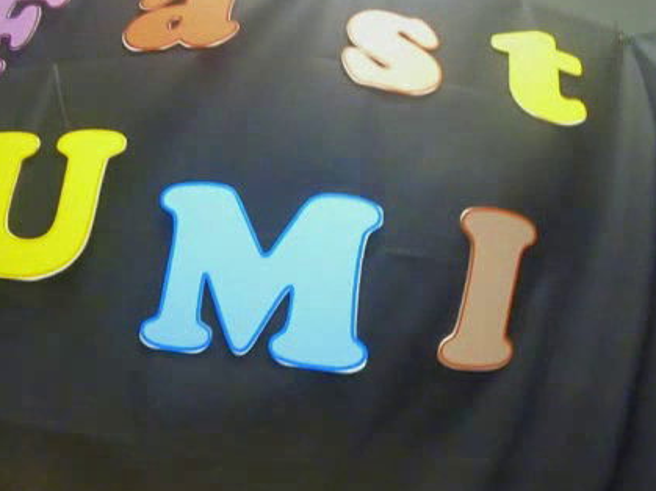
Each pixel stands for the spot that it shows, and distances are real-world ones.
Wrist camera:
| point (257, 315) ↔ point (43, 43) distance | 0.70 meters |
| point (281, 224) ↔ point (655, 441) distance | 0.78 meters |
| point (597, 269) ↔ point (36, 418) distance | 0.98 meters |
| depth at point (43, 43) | 0.78 meters |
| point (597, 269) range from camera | 0.82 meters |
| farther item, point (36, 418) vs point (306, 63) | point (306, 63) |
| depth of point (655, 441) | 0.72 meters |
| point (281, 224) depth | 0.76 meters |
